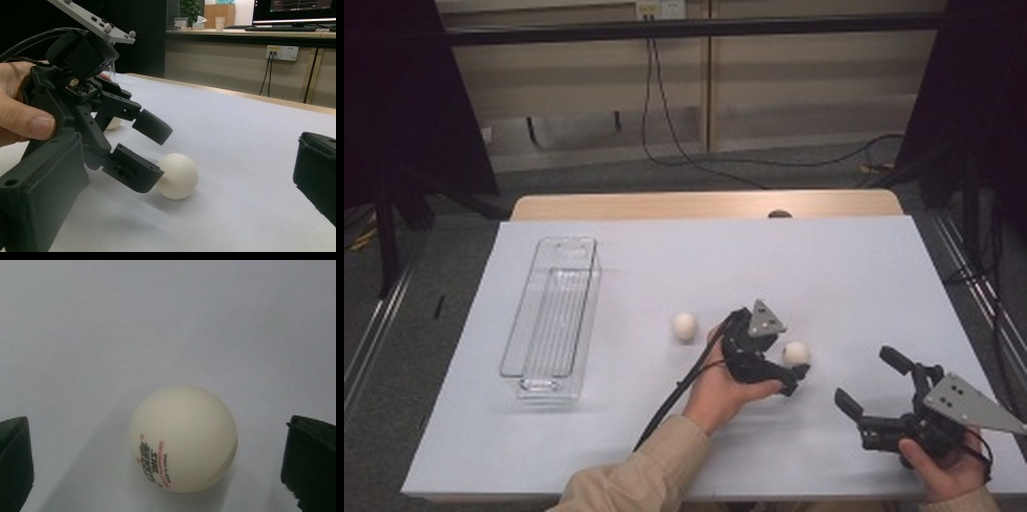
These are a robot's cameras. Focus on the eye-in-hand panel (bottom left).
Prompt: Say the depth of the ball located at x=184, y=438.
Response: 9.8 cm

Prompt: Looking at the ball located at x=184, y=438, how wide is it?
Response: 3.7 cm

